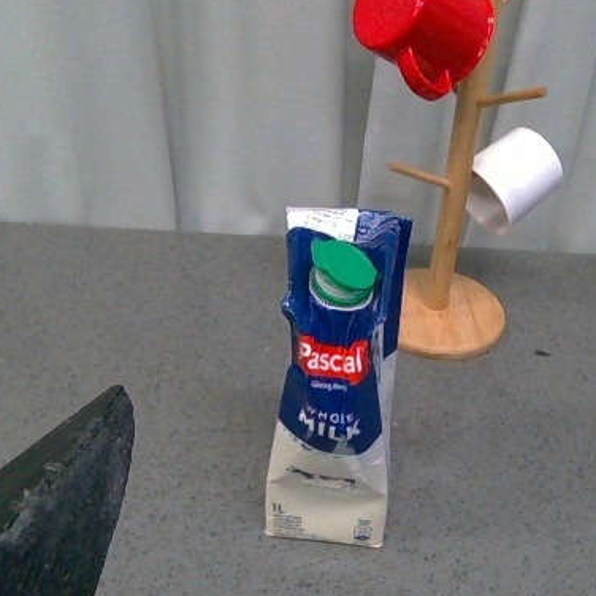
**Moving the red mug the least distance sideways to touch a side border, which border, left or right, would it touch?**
right

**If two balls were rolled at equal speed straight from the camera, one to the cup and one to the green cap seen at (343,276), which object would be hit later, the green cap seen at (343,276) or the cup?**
the cup

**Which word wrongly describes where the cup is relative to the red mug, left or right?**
left

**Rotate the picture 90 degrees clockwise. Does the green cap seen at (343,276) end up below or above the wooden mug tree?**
above

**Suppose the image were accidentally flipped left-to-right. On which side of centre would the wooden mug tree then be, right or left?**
left

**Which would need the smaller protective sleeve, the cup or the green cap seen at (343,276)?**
the green cap

